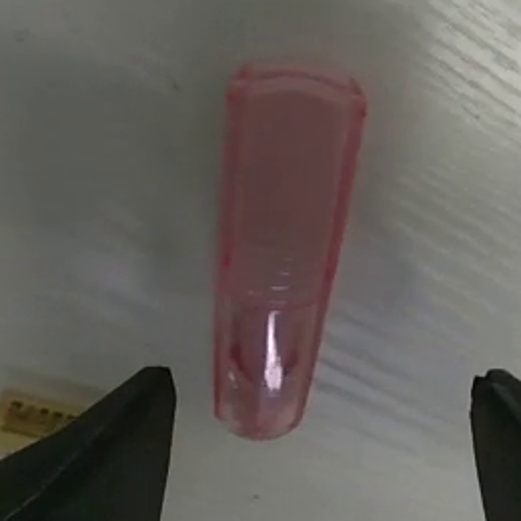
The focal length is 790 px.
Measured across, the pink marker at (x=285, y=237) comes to 2.5 cm.
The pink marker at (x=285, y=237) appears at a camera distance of 15.9 cm.
